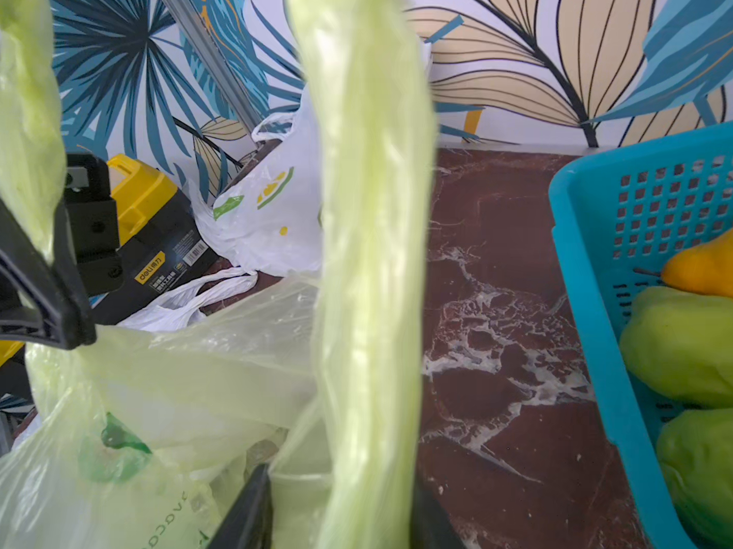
Input: Which one is more in the foreground, the spot at pixel (673, 252) or the spot at pixel (514, 133)?
Output: The spot at pixel (673, 252).
Input: In this picture, how far from the camera is the spot at pixel (188, 160)?
Output: 72.8 cm.
Input: How far does the camera sit from the spot at pixel (93, 241)?
Output: 17.7 cm.
Input: Camera distance of the spot at pixel (202, 14)?
Output: 64.8 cm.
